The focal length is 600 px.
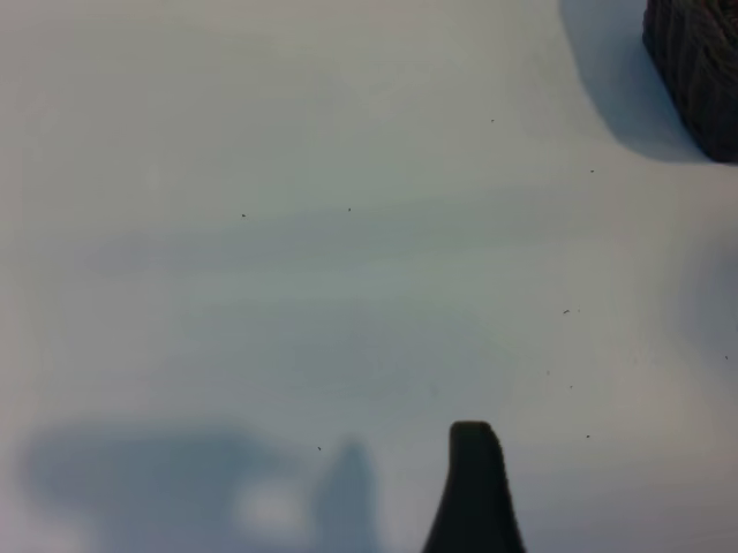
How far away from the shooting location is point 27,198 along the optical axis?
36.8cm

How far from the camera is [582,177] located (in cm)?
38.4

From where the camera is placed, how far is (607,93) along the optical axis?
41.9 centimetres

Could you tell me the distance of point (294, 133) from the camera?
0.395 metres

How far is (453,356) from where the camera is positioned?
326 mm

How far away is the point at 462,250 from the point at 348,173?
0.292 ft

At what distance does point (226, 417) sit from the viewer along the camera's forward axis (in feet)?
1.012

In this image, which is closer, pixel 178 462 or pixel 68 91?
pixel 178 462

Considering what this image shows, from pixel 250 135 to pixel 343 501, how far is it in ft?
0.769

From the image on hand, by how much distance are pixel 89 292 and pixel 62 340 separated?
0.098ft

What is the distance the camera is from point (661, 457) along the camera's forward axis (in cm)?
30.4

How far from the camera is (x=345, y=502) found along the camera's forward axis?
29.0 centimetres

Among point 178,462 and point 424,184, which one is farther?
point 424,184

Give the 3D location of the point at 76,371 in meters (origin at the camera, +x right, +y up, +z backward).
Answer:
(-0.159, -0.059, -0.319)

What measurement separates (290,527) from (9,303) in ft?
0.655

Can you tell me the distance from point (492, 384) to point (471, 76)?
0.730 ft

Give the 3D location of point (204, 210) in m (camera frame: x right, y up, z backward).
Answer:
(-0.105, 0.031, -0.366)

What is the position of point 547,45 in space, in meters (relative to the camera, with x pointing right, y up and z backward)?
(0.125, 0.159, -0.440)

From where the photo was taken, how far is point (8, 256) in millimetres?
349

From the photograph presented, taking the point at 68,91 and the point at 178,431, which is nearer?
the point at 178,431
